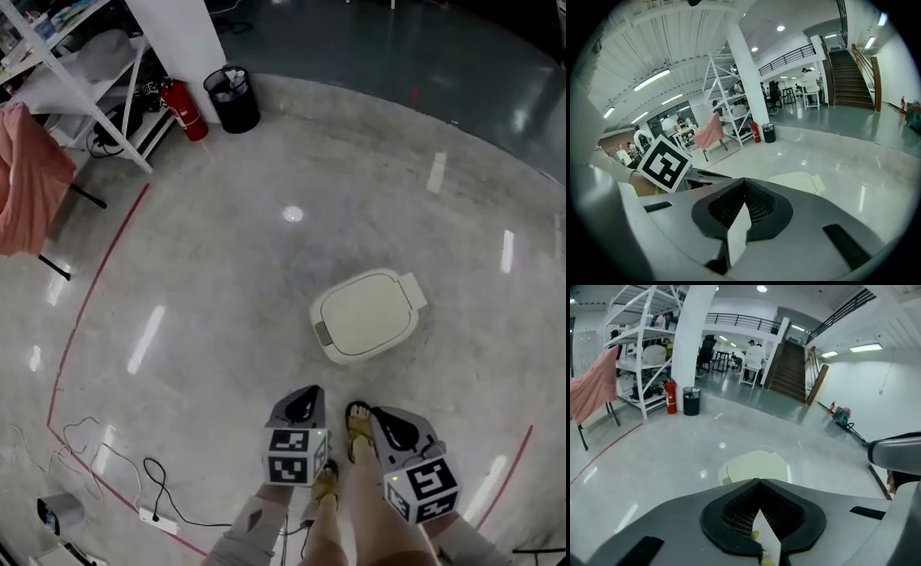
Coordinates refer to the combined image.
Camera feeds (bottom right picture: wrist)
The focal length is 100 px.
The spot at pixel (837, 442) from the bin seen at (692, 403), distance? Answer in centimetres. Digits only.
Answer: 209.8
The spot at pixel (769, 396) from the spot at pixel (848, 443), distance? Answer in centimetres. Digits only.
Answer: 170.7
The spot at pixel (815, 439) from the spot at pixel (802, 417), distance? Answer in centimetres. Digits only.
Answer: 43.5
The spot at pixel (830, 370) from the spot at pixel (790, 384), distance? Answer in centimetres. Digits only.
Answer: 268.5
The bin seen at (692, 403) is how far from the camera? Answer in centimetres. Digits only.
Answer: 123.6
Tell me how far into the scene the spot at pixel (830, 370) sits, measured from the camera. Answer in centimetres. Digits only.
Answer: 338.4
